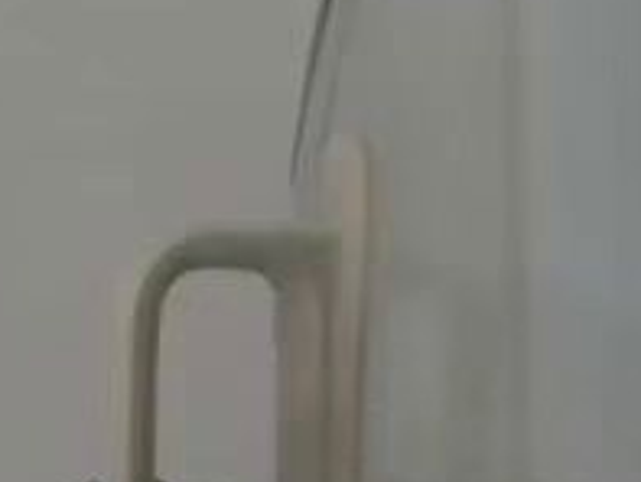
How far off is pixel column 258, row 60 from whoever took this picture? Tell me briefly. Pixel column 258, row 60 has a depth from the camera of 56.1 centimeters.
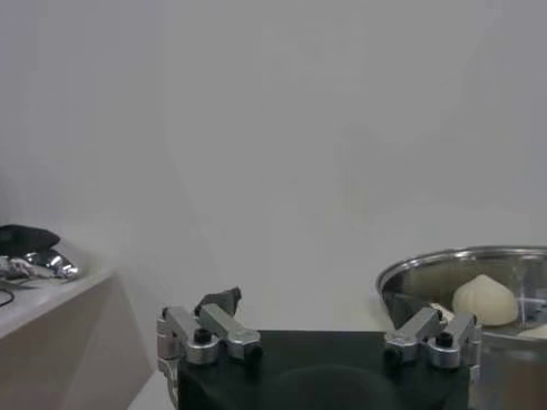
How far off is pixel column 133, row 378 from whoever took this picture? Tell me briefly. Pixel column 133, row 378 has a depth from the camera of 79.8 centimeters.
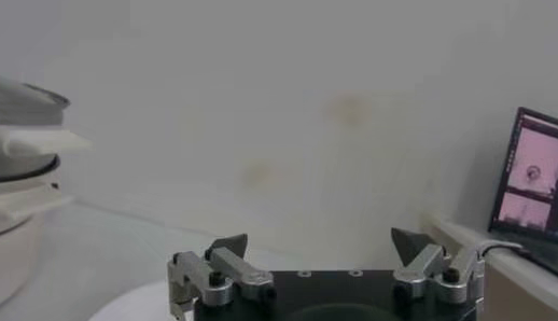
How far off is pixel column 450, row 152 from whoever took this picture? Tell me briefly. Pixel column 450, row 152 has a depth from the camera of 74.7 centimeters.
